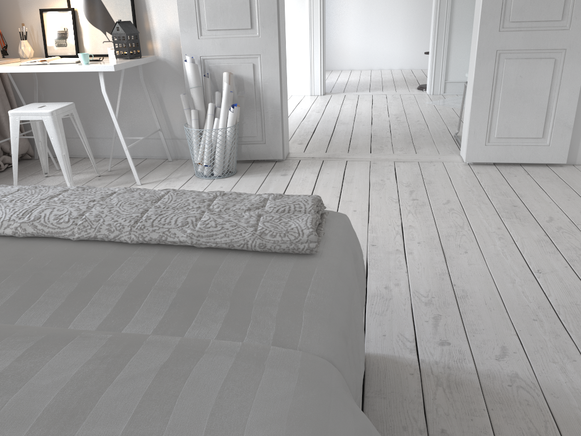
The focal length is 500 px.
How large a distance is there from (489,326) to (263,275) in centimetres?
107

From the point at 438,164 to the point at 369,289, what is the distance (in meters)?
1.85

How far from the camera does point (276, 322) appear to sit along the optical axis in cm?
91

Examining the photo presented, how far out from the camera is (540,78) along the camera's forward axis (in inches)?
128

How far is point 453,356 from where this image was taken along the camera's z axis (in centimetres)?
163

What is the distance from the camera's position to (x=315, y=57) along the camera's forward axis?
6.40 m

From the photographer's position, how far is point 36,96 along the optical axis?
12.6ft

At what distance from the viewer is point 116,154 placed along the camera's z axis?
4007mm

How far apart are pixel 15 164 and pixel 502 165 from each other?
128 inches

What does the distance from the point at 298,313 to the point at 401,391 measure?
0.72m

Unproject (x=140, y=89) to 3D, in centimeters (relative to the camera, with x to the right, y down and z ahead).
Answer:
(-112, -95, 377)

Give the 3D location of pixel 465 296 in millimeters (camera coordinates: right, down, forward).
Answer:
(683, 313, 1963)

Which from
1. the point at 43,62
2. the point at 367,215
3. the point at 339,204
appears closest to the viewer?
the point at 367,215

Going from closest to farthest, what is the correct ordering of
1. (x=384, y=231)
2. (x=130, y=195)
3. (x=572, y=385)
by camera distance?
(x=130, y=195) → (x=572, y=385) → (x=384, y=231)

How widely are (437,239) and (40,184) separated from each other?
265cm

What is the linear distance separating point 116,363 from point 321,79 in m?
6.12

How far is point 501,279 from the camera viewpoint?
6.82 feet

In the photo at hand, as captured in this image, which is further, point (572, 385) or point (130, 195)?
point (572, 385)

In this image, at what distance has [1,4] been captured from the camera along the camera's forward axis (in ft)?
12.1

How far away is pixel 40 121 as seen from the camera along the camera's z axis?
3.22 meters

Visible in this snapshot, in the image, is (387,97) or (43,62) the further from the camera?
(387,97)

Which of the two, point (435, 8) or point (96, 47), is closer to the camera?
point (96, 47)

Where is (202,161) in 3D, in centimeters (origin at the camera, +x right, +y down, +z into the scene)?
(-59, -37, 338)
